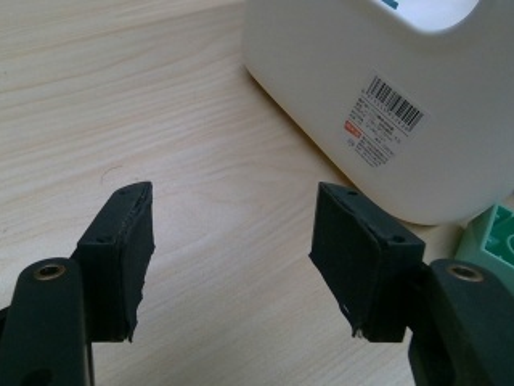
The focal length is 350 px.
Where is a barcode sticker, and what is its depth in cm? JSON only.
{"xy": [384, 119], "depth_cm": 14.2}
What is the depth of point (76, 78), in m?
0.220
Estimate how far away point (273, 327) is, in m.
0.143
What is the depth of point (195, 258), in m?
0.158
